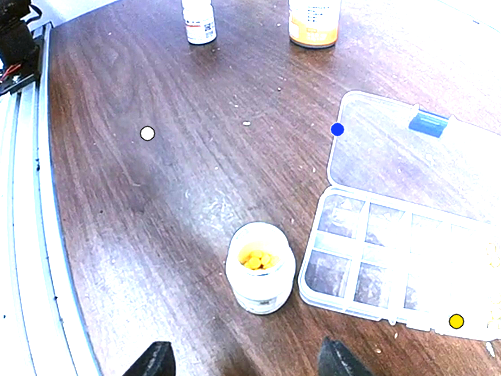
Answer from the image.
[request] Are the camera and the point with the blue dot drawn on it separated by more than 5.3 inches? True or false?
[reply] true
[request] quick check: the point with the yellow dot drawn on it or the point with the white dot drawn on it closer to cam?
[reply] The point with the yellow dot drawn on it is nearer the lens.
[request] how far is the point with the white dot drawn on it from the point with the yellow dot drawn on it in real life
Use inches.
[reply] I'd say 9.6 inches.
